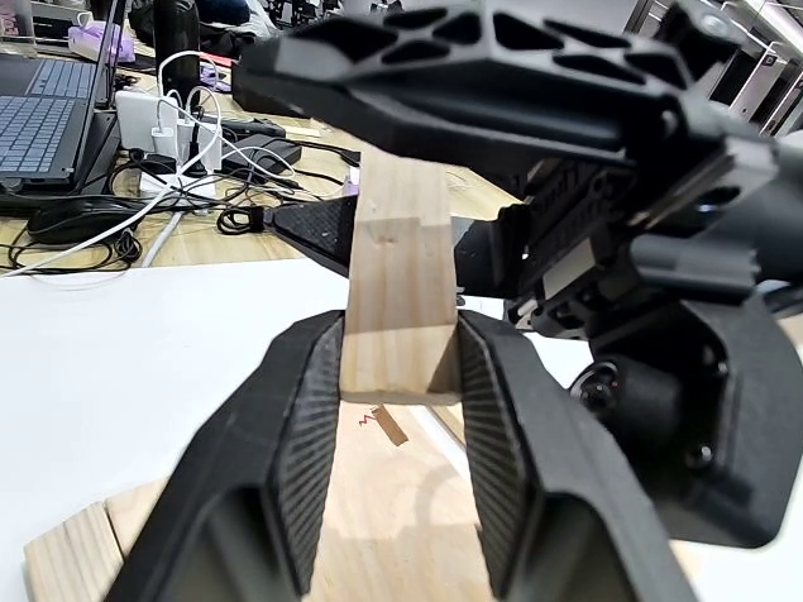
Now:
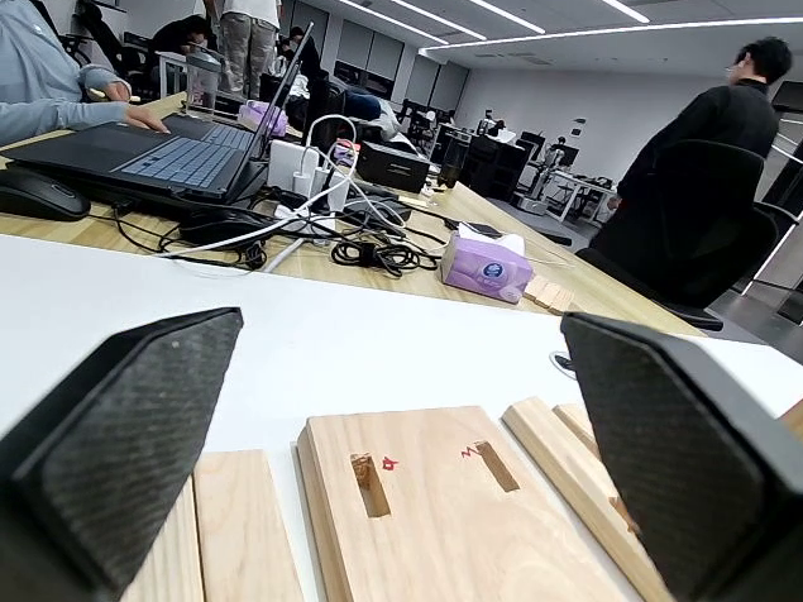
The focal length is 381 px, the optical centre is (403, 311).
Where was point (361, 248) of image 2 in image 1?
[249, 213]
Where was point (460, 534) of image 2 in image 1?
[359, 496]
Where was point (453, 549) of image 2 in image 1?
[353, 511]
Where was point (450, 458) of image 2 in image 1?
[350, 431]
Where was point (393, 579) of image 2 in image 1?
hidden
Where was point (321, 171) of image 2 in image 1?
[184, 125]
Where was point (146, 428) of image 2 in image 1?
on the gripper
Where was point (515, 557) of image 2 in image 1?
[403, 501]
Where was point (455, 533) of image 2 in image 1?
[355, 496]
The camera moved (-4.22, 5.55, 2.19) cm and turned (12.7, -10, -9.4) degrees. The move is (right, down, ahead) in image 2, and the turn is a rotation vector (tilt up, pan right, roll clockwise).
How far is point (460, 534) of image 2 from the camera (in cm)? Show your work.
Same point in image 1: (359, 496)
Lens distortion: small
With the camera's turn undone = (359, 496) rotated by (-12.7, 10, 9.4) degrees = (383, 605)
Shift in x = 383 - 460 = -77 px
Pixels from centre = 383 - 403 = -20 px
Depth = (focal length × move right - pixels from centre × move ahead) / shift = (381 × (-4.22) - (-20) × 2.19) / (-77) = (-1607.82 - (-43.8)) / (-77) = -1564.02 / (-77) = 20.3 cm
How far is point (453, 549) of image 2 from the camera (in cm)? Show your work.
Same point in image 1: (353, 511)
Lens distortion: small
With the camera's turn undone = (353, 511) rotated by (-12.7, 10, 9.4) degrees = (373, 623)
Shift in x = 373 - 453 = -80 px
Pixels from centre = 373 - 403 = -30 px
Depth = (focal length × move right - pixels from centre × move ahead) / shift = (381 × (-4.22) - (-30) × 2.19) / (-80) = (-1607.82 - (-65.7)) / (-80) = -1542.12 / (-80) = 19.3 cm
